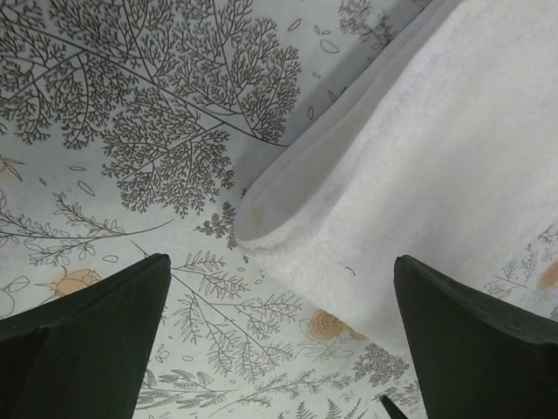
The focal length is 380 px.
Depth estimate for pixel (289,17), please. Answer in centimeters.
Answer:
16.6
From the camera, how far is pixel (212,99) (centimeters)?
Answer:
16.9
Would you say pixel (51,230) sits under 8 centimetres away from the camera? Return a boolean.
Answer:
False
What's the depth of pixel (245,212) in this frame (centimeters)?
Answer:
19.0
